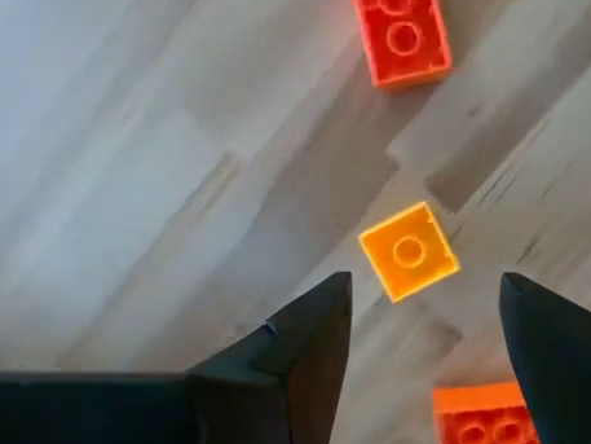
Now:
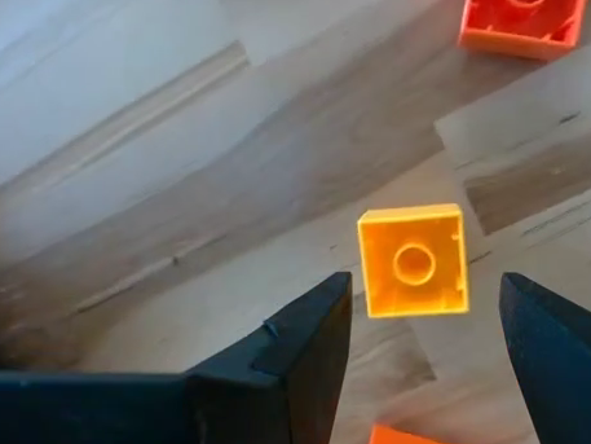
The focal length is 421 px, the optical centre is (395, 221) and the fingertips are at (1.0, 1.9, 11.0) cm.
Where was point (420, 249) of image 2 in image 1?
[409, 239]
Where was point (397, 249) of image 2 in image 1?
[393, 246]
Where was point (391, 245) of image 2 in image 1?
[388, 245]
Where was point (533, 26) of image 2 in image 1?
[420, 63]
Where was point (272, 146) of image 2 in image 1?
[279, 212]
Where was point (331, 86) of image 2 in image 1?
[305, 154]
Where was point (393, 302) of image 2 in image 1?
[406, 284]
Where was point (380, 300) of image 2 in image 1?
[396, 288]
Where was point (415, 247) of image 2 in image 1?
[405, 240]
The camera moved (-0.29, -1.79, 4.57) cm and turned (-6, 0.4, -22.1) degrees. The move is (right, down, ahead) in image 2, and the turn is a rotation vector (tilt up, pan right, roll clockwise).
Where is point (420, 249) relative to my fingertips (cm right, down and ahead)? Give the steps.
Match in image 1: (409, 239)
Lens distortion: small
Without the rotation = (409, 239) rotated by (6, -0.4, 22.1) degrees = (407, 199)
Disparity in y = 199 - 249 = -50 px
Pixels from centre = 199 - 221 = -22 px
Depth = (focal length * move down - pixels from centre * move ahead) / disparity = (421 * (-1.79) - (-22) * 4.57) / (-50) = (-753.59 - (-100.54)) / (-50) = -653.05 / (-50) = 13.1 cm
Right of the camera = (x - centre x) * depth / focal length = (420 - 395) * 13.1 / 421 = 0.8 cm
Down from the camera = (y - centre y) * depth / focal length = (249 - 221) * 13.1 / 421 = 0.9 cm
Offset = (right, down, depth) - fingertips = (0.8, 0.9, 13.1) - (1.0, 1.9, 11.0) = (-0.2, -1.0, 2.1) cm
Between the fingers? no
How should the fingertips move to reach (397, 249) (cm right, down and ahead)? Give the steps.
Match in image 1: (393, 246)
Lens distortion: small
Without the rotation = (393, 246) rotated by (6, -0.4, 22.1) degrees = (389, 200)
Disparity in y = 200 - 249 = -49 px
Pixels from centre = 200 - 221 = -21 px
Depth = (focal length * move down - pixels from centre * move ahead) / disparity = (421 * (-1.79) - (-21) * 4.57) / (-49) = (-753.59 - (-95.97)) / (-49) = -657.62 / (-49) = 13.4 cm
Right of the camera = (x - centre x) * depth / focal length = (397 - 395) * 13.4 / 421 = 0.1 cm
Down from the camera = (y - centre y) * depth / focal length = (249 - 221) * 13.4 / 421 = 0.9 cm
Offset = (right, down, depth) - fingertips = (0.1, 0.9, 13.4) - (1.0, 1.9, 11.0) = (-0.9, -1.0, 2.4) cm
Between the fingers? no
